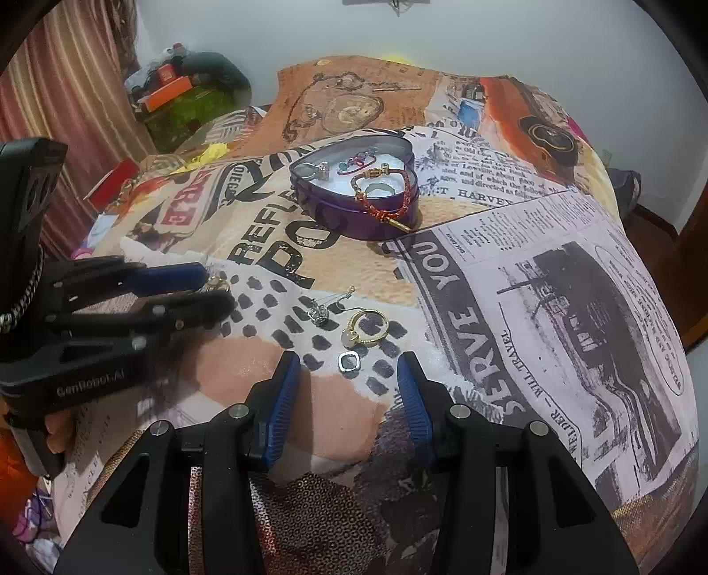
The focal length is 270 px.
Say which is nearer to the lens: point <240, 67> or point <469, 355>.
point <469, 355>
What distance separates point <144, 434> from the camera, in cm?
5.7 cm
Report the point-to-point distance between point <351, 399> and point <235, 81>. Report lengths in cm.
178.3 cm
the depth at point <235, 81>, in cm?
116.1 cm
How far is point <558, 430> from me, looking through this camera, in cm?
7.5 cm
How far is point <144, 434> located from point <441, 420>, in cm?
9.0 cm
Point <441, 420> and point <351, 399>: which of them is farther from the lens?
point <351, 399>
